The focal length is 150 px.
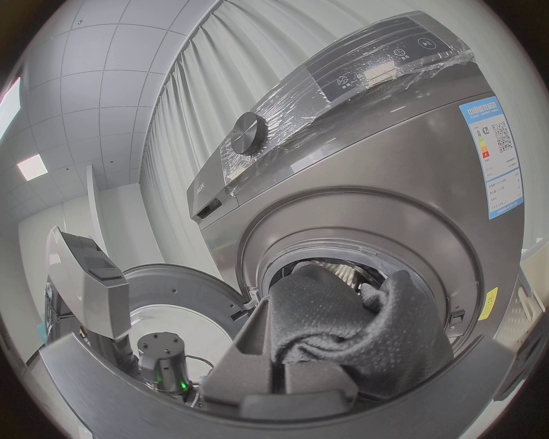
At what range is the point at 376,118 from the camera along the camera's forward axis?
0.10 m

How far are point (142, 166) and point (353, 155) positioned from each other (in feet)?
15.00

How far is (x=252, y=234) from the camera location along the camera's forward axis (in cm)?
26.8

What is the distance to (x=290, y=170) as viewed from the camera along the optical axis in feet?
0.57

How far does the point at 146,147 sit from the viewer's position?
2324 millimetres

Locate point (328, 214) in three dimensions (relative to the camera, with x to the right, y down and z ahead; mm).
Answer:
(65, -5, 175)

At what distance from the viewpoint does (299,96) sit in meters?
0.14

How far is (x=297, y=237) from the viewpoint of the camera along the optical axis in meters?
0.22

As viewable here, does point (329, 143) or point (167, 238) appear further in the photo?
point (167, 238)

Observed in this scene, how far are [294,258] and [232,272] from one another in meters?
0.20

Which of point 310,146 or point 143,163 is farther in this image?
point 143,163

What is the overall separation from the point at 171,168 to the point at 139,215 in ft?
8.75

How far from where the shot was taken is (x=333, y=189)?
0.16 m

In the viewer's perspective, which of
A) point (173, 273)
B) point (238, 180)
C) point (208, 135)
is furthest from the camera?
point (208, 135)

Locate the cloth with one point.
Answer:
[343, 326]

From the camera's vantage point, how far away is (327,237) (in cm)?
18.7

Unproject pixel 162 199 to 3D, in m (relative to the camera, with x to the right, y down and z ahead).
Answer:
(-1.857, -0.332, 2.081)

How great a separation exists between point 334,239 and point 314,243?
0.03 metres
